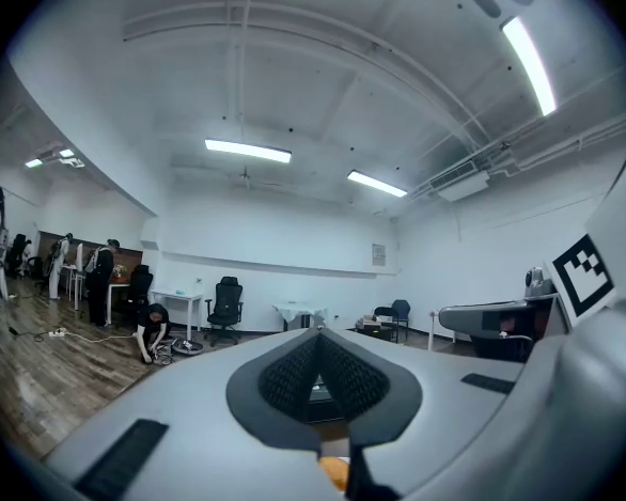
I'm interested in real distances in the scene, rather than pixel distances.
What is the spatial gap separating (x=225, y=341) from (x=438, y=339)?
4.164m

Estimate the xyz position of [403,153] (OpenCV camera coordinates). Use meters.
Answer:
(1.634, -1.774, 2.437)

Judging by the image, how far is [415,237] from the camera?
12.509 ft

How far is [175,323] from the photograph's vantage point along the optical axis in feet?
8.384

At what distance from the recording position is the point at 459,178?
2.100 m

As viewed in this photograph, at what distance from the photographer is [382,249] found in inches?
164.97

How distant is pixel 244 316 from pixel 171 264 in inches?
72.62

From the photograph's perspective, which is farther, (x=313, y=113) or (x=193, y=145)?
(x=193, y=145)

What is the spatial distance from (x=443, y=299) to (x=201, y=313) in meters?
5.047

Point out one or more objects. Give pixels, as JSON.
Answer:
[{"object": "orange food", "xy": [335, 471]}]

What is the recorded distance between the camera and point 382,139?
88.15 inches

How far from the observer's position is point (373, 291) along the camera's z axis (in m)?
3.957

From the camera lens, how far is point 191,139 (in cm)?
215.7

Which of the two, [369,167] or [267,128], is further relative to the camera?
[369,167]

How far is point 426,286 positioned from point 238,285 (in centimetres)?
415.6

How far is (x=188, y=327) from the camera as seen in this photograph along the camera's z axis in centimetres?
222.0

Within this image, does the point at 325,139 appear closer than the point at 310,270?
Yes

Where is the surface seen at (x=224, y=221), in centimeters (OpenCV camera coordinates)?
(-184.4, -59.7, 313.0)
